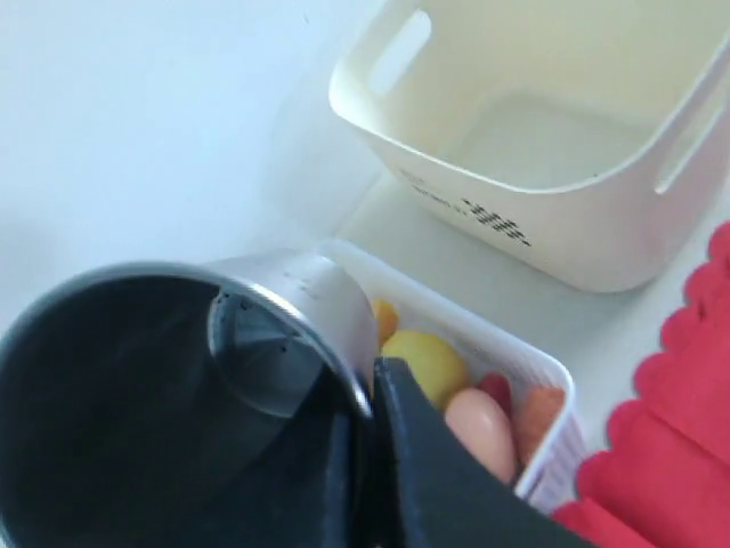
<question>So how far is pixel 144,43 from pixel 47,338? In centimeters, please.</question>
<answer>I'd say 31.4 cm.</answer>
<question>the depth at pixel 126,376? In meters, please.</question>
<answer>0.131 m, roughly.</answer>
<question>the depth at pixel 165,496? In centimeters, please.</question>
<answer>Pixel 165,496 sits about 12.9 cm away.</answer>
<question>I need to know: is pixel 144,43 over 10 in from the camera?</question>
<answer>Yep.</answer>
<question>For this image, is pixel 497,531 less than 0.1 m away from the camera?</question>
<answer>Yep.</answer>
